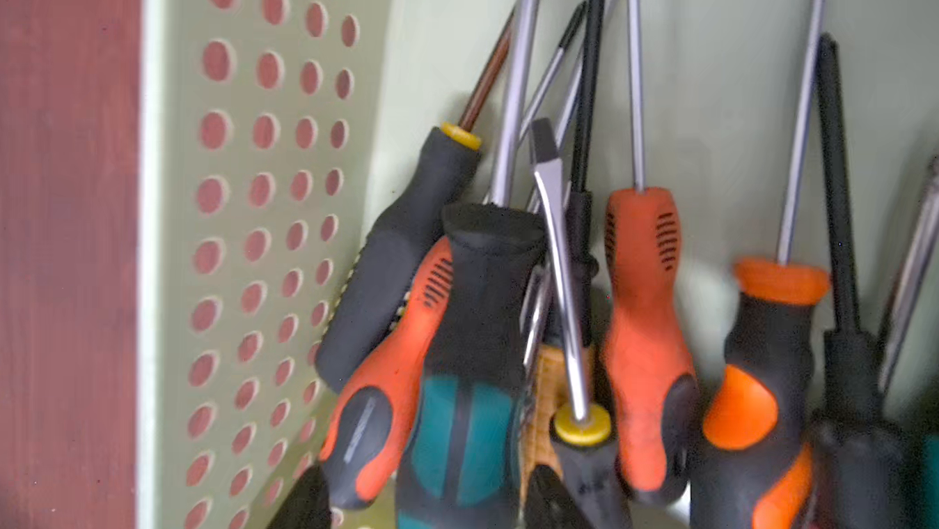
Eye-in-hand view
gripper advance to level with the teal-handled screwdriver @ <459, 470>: 0.4 in
